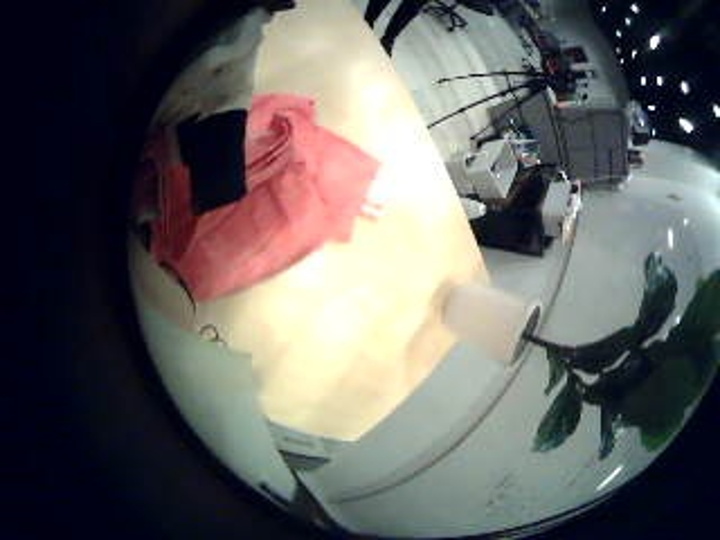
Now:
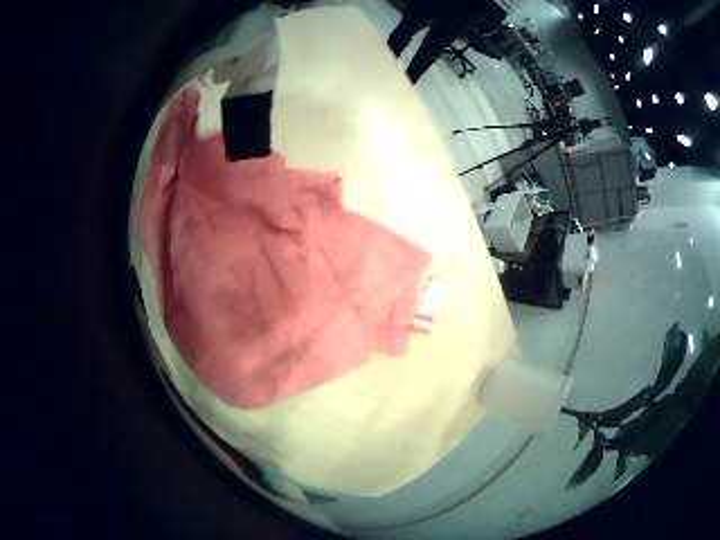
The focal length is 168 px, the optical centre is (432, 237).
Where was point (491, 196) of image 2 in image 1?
[476, 145]
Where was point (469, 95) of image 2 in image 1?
[457, 47]
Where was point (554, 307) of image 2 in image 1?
[535, 254]
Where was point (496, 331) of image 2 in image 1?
[456, 245]
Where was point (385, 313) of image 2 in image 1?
[330, 186]
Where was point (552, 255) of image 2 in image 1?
[534, 201]
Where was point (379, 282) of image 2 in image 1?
[326, 161]
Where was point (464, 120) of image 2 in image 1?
[449, 69]
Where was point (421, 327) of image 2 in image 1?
[369, 213]
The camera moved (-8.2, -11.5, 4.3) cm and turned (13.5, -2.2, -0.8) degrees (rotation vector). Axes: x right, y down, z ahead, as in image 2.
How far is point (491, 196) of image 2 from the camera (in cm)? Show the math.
Match in image 1: (476, 145)
Lens distortion: too large to triangulate
Estimated depth ≈ 166.7 cm
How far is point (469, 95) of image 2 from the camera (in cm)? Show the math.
Match in image 1: (457, 47)
Lens distortion: too large to triangulate
Estimated depth ≈ 160.9 cm
